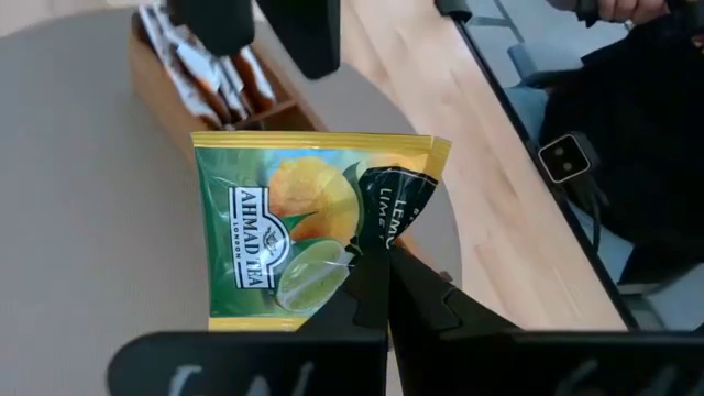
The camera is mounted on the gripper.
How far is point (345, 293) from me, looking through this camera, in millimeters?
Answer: Approximately 73mm.
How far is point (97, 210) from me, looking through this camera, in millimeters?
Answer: Approximately 216mm.
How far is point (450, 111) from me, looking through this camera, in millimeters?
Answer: Approximately 391mm.
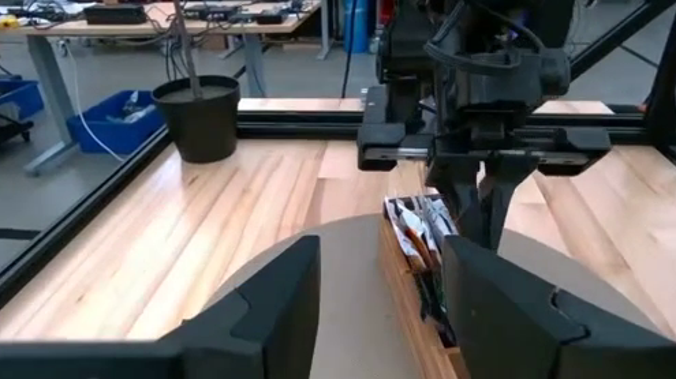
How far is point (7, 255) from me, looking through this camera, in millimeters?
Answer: Approximately 1799mm.
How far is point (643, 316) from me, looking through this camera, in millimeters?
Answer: Approximately 361mm.
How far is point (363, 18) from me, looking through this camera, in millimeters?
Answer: Approximately 3738mm.
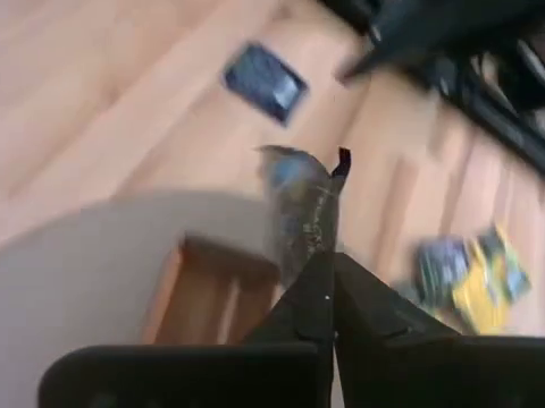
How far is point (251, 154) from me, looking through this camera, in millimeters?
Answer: Approximately 330mm.
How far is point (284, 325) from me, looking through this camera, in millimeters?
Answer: Approximately 63mm.
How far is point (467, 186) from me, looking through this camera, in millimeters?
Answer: Approximately 424mm.
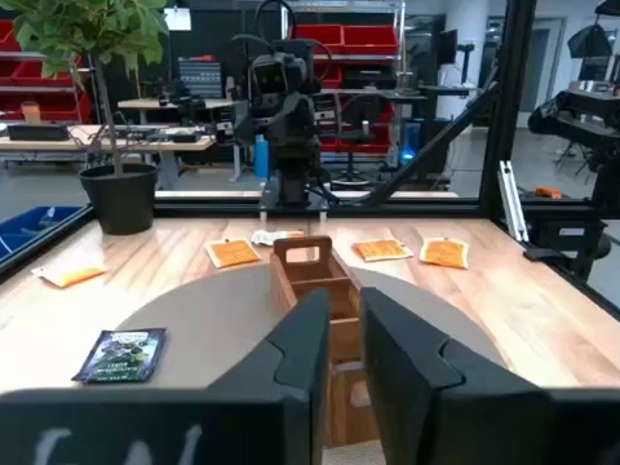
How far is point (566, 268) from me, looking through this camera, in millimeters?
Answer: Approximately 590mm.
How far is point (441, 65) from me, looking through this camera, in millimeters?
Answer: Approximately 3793mm.
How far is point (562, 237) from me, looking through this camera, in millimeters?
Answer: Approximately 776mm.
